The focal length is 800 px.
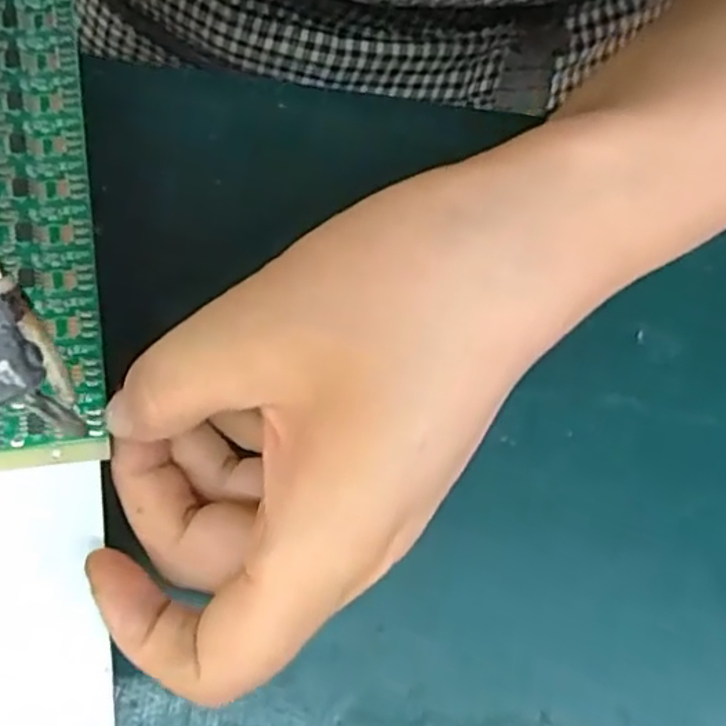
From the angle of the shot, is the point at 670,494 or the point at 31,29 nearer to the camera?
the point at 31,29

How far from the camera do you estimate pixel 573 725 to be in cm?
22.5

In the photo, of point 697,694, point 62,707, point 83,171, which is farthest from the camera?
point 697,694

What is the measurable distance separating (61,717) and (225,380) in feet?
0.285

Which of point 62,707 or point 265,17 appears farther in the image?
point 265,17

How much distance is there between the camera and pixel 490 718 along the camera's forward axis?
0.726 feet

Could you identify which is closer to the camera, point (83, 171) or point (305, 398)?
point (305, 398)

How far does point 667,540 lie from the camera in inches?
9.55

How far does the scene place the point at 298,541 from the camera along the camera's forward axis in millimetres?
148

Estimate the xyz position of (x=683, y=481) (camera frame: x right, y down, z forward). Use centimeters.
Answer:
(8.9, 3.3, 24.6)

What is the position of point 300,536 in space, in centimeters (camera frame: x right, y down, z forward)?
(-1.2, 3.2, 14.8)

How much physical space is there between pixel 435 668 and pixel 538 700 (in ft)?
0.094

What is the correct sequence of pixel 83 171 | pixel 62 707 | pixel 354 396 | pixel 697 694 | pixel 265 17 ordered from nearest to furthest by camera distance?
1. pixel 354 396
2. pixel 62 707
3. pixel 83 171
4. pixel 697 694
5. pixel 265 17

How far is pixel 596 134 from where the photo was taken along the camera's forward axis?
0.529 feet

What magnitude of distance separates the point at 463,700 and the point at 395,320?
0.124m

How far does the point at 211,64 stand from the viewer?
301mm

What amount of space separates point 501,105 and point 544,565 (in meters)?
0.191

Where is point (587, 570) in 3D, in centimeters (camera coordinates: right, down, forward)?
(6.0, 5.7, 23.7)

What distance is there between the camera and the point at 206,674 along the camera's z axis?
6.11 inches

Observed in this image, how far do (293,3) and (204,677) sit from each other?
0.226 meters

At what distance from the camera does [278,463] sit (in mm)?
153

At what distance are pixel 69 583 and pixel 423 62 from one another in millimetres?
224

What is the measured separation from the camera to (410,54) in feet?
0.975
